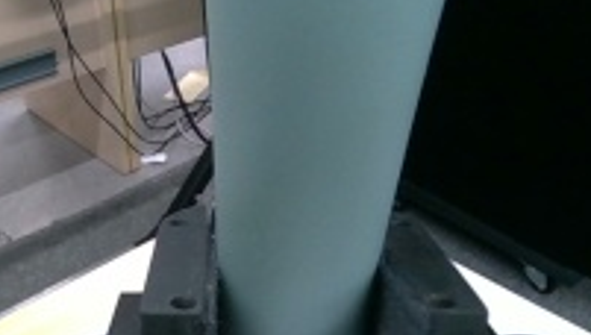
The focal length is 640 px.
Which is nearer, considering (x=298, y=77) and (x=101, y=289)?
(x=298, y=77)

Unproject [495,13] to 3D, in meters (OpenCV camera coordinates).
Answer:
(0.287, -0.223, 0.995)

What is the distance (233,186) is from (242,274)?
14 millimetres

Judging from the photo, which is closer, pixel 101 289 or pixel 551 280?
pixel 101 289

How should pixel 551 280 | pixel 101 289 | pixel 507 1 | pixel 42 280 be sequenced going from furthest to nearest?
1. pixel 551 280
2. pixel 42 280
3. pixel 507 1
4. pixel 101 289

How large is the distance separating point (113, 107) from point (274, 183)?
169.0cm

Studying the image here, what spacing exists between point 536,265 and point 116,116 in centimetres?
110.7

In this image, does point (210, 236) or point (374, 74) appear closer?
point (374, 74)

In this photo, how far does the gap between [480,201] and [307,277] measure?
3.592 feet

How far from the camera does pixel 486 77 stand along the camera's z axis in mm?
1041

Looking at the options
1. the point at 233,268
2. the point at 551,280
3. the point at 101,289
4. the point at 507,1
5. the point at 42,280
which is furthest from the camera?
the point at 551,280

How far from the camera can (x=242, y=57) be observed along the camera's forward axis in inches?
2.71

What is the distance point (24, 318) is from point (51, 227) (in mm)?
1158

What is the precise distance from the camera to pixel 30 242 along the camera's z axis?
150.7cm

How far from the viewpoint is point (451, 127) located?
111.2 centimetres

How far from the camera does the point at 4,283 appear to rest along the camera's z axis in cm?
138.1

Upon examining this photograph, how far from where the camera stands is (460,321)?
78 millimetres

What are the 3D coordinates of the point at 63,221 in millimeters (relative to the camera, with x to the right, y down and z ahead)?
(-600, 139, 1584)

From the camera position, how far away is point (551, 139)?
1014 mm

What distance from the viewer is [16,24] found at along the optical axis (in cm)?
139.7

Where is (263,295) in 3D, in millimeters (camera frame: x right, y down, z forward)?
(-5, 18, 86)

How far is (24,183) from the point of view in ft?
5.680
